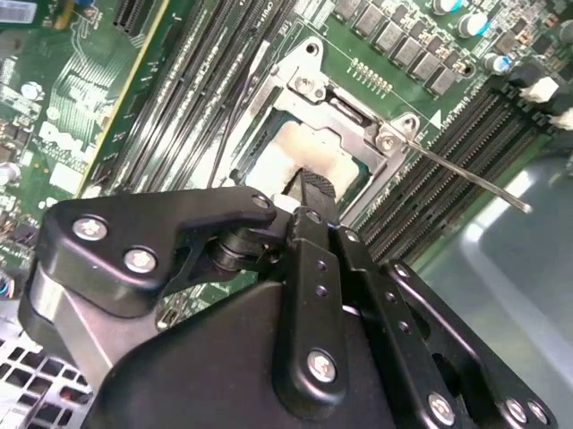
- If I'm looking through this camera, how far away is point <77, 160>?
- 0.173 metres
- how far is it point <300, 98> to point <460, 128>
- 0.077 metres
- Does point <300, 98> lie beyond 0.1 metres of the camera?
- Yep
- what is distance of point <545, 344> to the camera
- 0.130 metres
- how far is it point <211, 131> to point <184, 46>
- 0.038 metres
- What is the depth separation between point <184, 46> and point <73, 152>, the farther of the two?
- 0.023 metres
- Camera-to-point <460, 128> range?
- 0.166 metres
